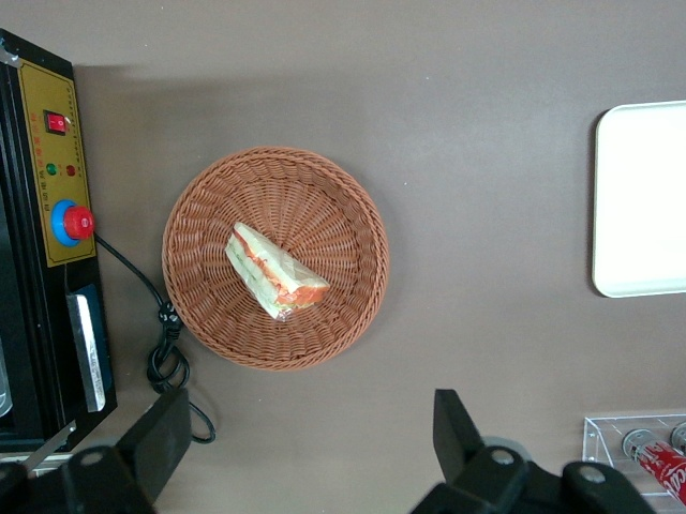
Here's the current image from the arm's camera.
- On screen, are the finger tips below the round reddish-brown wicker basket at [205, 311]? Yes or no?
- Yes
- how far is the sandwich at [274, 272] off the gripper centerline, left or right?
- Left by 68 mm
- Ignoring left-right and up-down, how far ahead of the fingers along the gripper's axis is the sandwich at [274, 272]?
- 322 mm
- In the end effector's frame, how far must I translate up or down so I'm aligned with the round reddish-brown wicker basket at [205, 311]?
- Down by 80 mm
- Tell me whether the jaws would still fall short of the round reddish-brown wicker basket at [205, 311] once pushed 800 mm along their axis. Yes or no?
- No
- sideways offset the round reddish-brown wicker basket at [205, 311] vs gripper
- Left by 177 mm
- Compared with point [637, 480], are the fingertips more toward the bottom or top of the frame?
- Top
